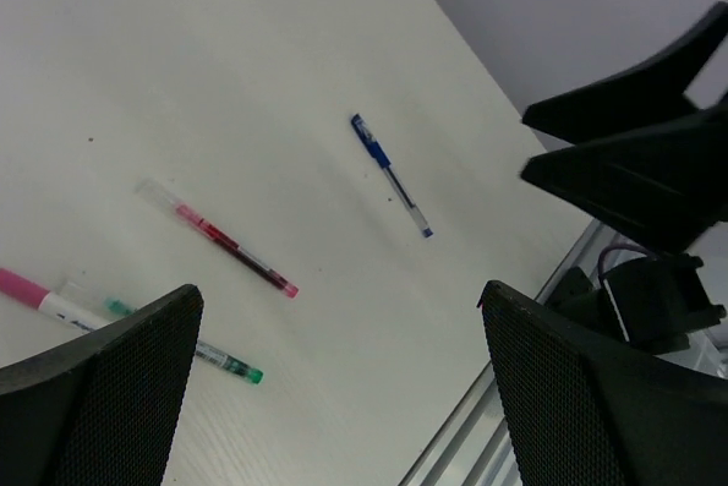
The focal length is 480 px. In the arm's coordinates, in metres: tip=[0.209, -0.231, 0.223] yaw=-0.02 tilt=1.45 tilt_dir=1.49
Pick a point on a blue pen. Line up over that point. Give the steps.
Blue pen: at (370, 142)
Where the gripper would land: (180, 413)
Gap right in the picture ≈ 0.140 m
Gap up in the picture ≈ 0.280 m
Picture right, in the arm's axes = (cos(yaw), sin(yaw)) = (cos(-0.02), sin(-0.02)) = (1.000, -0.020)
Picture up, in the arm's axes = (-sin(yaw), cos(yaw)) = (0.020, 1.000)
Move = gap right · picture right + gap up · picture up = 0.140 · (1.000, -0.020) + 0.280 · (0.020, 1.000) = (0.146, 0.277) m
Target = tip + move = (0.209, -0.231) + (0.146, 0.277) = (0.355, 0.046) m
Distance to move = √(0.146² + 0.277²) = 0.313 m
Lined up before moving (within 0.02 m)? 0.313 ≥ 0.02, so no
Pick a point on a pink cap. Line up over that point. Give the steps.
Pink cap: at (6, 280)
Where the gripper would land: (180, 413)
Gap right in the picture ≈ -0.116 m
Gap up in the picture ≈ 0.061 m
Picture right, in the arm's axes = (cos(yaw), sin(yaw)) = (cos(-0.02), sin(-0.02)) = (1.000, -0.020)
Picture up, in the arm's axes = (-sin(yaw), cos(yaw)) = (0.020, 1.000)
Move = gap right · picture right + gap up · picture up = -0.116 · (1.000, -0.020) + 0.061 · (0.020, 1.000) = (-0.115, 0.063) m
Target = tip + move = (0.209, -0.231) + (-0.115, 0.063) = (0.094, -0.168) m
Distance to move = √((-0.115)² + 0.063²) = 0.131 m
Lined up before moving (within 0.02 m)? 0.131 ≥ 0.02, so no
